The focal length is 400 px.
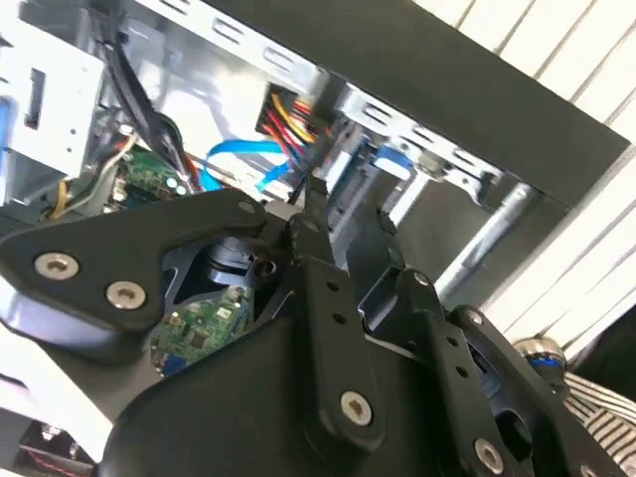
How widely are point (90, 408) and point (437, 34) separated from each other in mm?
159

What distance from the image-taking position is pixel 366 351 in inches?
3.12

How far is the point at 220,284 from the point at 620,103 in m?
0.376

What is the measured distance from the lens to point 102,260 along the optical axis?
7.4 centimetres

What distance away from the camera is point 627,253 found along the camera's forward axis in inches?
15.46

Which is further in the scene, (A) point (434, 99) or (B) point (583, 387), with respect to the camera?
(B) point (583, 387)

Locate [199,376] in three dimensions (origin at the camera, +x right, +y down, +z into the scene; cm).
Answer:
(-2.0, 2.4, 6.6)

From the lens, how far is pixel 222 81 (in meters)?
0.326

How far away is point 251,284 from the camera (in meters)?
0.111

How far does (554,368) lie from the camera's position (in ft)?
1.414

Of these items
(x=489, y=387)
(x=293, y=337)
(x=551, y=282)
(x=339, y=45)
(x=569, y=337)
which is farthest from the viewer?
(x=569, y=337)

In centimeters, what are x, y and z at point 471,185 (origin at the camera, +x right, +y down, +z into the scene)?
(7.7, -2.5, 19.5)

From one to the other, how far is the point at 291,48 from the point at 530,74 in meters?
0.256

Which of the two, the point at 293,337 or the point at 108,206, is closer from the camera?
the point at 293,337

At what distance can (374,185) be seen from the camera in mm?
203

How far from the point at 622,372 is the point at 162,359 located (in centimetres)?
73.4

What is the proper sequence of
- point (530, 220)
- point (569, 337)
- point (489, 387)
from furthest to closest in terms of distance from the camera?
point (569, 337), point (530, 220), point (489, 387)

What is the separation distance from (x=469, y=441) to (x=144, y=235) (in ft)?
0.250

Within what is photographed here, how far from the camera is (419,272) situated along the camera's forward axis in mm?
130

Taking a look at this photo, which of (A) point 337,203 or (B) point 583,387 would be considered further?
(B) point 583,387

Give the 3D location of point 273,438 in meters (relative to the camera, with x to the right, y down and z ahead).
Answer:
(-0.007, 0.032, 0.062)

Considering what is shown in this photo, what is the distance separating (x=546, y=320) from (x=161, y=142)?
0.433 metres

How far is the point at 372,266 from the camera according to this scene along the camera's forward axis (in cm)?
13.6
